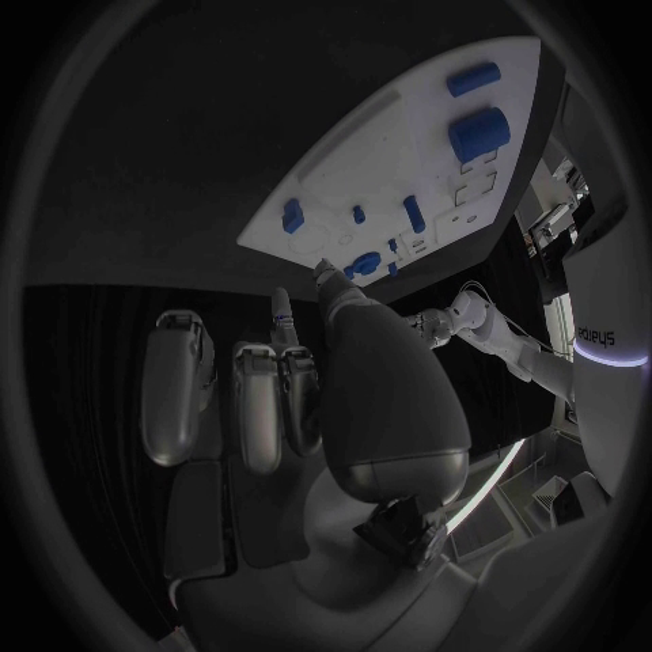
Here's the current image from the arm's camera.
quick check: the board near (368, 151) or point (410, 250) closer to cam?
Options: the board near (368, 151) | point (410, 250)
the board near (368, 151)

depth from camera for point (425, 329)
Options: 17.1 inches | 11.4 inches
17.1 inches

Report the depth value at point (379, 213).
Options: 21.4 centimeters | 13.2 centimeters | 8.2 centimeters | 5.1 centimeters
21.4 centimeters

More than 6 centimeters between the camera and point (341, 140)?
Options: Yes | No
Yes

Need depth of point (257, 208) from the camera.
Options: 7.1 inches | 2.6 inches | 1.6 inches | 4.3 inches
7.1 inches

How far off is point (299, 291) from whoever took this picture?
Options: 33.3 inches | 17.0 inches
17.0 inches

